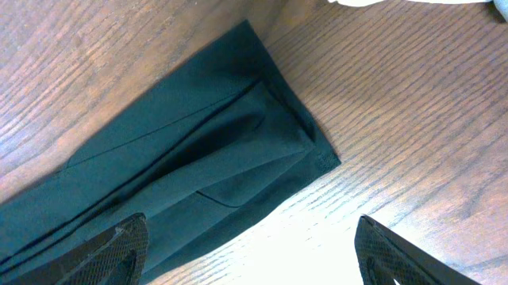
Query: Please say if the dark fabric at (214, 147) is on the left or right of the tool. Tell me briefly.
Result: Easy: left.
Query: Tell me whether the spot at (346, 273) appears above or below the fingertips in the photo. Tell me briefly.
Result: In the photo, the spot at (346, 273) is below the fingertips.
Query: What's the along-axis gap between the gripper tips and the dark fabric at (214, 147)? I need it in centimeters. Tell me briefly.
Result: It's 11.3cm.
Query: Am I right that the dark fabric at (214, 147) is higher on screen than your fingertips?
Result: Yes.
